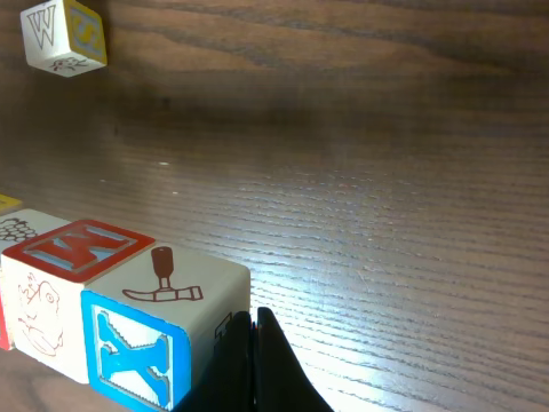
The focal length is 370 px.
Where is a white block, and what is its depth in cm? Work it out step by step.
Pixel: (61, 24)
Edges: (24, 43), (102, 32)
Span in the image = sqrt((102 - 24)^2 + (43 - 32)^2) = 79 px
Actual span ≈ 4.1 cm
Depth = focal length * actual span / span in the image = 370 * 4.1 / 79 = 19.2 cm
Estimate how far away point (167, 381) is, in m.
0.08
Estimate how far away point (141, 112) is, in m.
0.21
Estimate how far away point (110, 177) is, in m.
0.22
